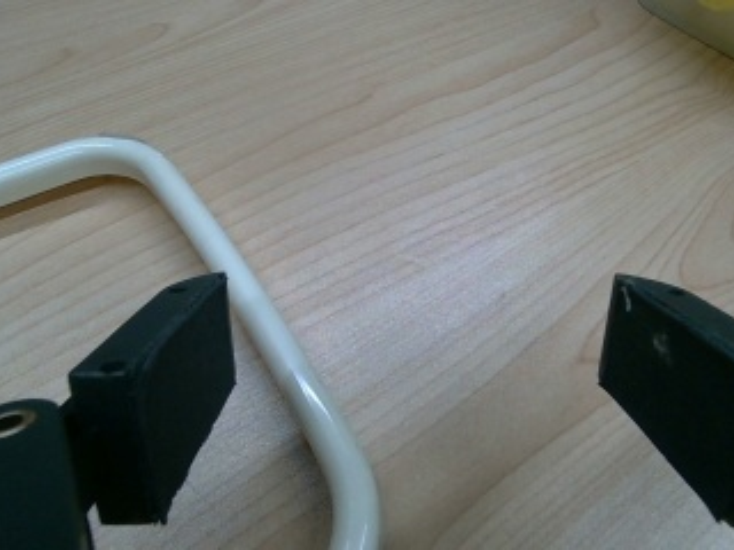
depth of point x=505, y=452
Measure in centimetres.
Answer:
12.1 cm
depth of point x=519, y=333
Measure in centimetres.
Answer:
14.0 cm
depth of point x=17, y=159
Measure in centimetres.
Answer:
15.2 cm
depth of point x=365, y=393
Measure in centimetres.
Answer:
12.9 cm
